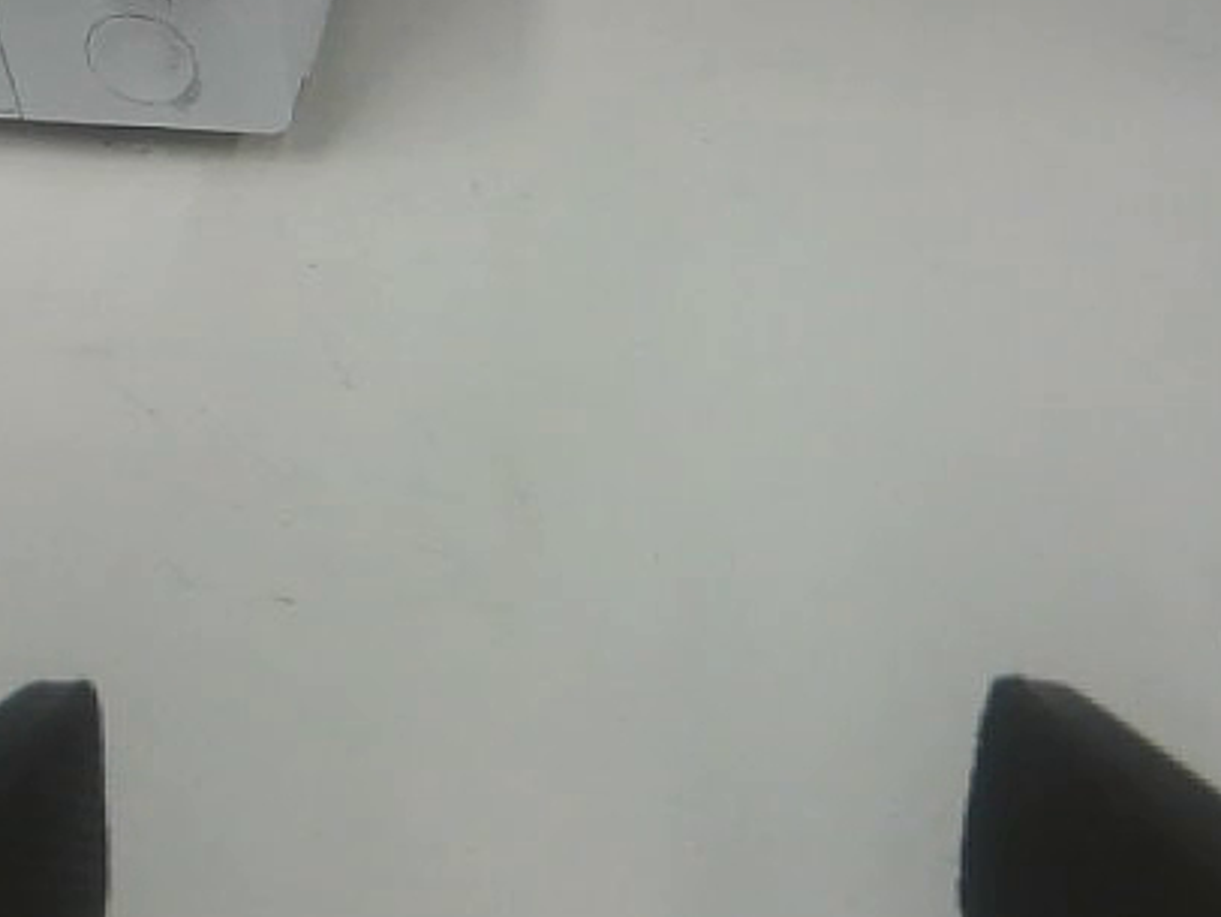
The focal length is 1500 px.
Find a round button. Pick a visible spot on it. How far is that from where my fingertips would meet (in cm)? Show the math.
Where the fingertips would meet: at (541, 789), depth ≈ 12.0 cm
Round button: at (139, 58), depth ≈ 49.8 cm
Ahead = object depth - fingertip depth = 49.8 - 12.0 = 37.8 cm
Right of the fingertips ≈ -13.2 cm
Down from the fingertips ≈ -14.4 cm
Distance = √(ahead² + right² + down²) = √(37.8² + (-13.2)² + (-14.4)²) = 42.5 cm
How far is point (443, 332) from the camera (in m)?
0.487
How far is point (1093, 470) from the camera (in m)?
0.459
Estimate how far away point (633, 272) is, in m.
0.508
